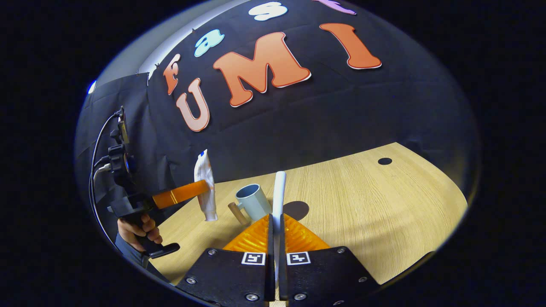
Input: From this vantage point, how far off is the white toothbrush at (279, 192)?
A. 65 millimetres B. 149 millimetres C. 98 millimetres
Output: B.
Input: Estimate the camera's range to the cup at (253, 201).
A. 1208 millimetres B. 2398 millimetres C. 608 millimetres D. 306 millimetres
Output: D.
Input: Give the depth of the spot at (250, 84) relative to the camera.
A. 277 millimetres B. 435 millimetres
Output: B.
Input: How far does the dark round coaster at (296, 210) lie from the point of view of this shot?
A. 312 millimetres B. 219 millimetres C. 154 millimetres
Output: A.
